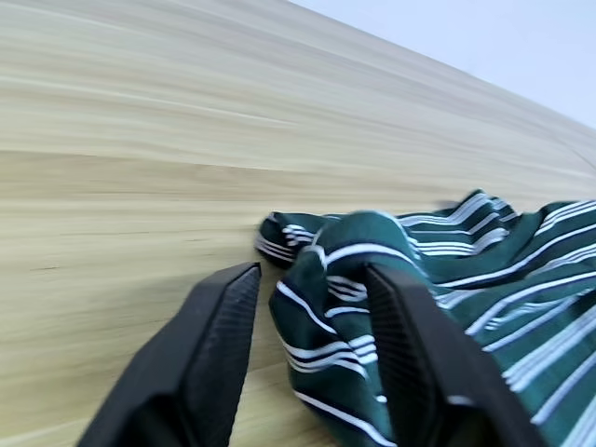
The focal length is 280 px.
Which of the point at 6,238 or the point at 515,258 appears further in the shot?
the point at 515,258

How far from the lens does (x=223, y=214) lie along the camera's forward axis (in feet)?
0.577

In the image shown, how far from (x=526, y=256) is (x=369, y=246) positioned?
0.589 ft

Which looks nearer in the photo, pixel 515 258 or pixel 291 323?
pixel 291 323

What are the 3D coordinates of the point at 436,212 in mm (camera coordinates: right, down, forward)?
(122, -26, 257)

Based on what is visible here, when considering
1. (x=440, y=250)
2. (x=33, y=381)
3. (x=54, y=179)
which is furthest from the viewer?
(x=440, y=250)

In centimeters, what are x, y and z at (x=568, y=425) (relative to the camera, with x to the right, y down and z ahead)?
(14.7, 10.2, 15.1)

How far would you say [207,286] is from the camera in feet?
0.250

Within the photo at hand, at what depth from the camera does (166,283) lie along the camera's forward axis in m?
0.136

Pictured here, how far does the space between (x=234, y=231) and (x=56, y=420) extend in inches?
4.32

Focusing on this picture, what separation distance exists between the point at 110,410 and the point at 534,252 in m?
0.269

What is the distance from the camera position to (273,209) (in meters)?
0.195

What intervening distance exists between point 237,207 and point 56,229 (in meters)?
0.091

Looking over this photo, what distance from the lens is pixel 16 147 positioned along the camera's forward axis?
0.500 ft

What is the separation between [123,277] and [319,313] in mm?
93

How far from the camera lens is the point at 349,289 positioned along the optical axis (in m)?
0.112

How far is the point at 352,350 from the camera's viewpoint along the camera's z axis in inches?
4.36

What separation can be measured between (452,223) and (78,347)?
257mm

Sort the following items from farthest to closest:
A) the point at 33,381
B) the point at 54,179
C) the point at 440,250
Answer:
the point at 440,250 → the point at 54,179 → the point at 33,381

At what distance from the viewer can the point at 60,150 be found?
162 millimetres

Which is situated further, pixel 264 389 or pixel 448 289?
pixel 448 289

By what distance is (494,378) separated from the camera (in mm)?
53

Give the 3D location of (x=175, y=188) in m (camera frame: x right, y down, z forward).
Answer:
(-0.079, -0.033, 0.175)
